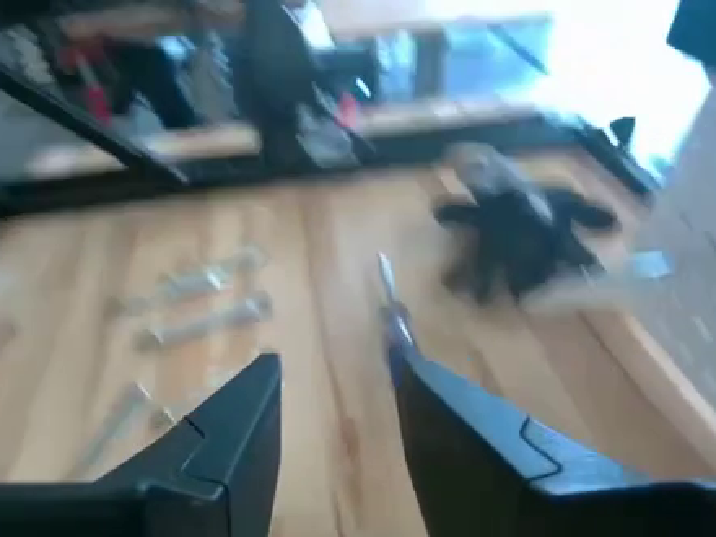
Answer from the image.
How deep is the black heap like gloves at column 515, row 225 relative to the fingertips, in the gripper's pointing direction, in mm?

Approx. 376 millimeters.

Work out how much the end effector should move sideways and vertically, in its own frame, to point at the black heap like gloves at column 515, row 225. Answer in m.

The gripper should go 0.176 meters to the right and 0.063 meters down.

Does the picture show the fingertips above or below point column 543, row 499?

In the picture, the fingertips are above point column 543, row 499.

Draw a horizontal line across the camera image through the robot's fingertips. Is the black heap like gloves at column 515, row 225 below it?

No.

